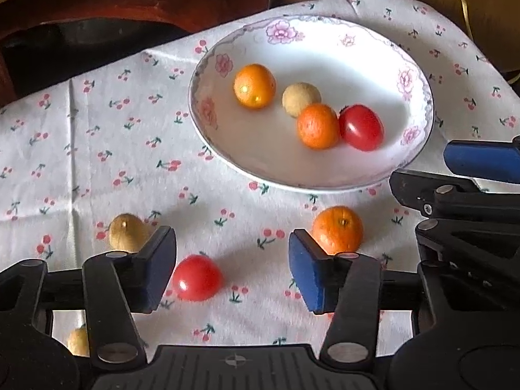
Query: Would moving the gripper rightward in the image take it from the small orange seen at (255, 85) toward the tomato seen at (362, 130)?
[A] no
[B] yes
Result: B
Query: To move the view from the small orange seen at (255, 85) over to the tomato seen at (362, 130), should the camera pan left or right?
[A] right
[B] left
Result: A
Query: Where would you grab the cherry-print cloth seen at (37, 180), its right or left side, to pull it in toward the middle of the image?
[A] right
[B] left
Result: A
